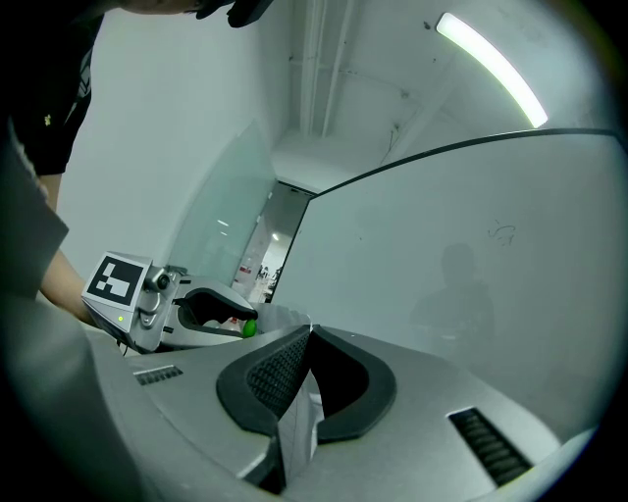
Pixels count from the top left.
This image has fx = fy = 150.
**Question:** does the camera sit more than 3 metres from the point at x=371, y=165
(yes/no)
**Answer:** No.

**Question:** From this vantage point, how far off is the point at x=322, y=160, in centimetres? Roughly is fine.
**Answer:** 197 centimetres.

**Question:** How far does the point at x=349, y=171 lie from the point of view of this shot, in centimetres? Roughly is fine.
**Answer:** 199 centimetres.

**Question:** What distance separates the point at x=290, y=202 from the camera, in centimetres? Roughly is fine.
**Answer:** 333 centimetres.

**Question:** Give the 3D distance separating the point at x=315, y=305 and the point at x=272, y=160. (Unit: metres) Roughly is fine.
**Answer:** 2.10 metres.

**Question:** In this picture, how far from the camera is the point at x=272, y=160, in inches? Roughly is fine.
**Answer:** 73 inches.

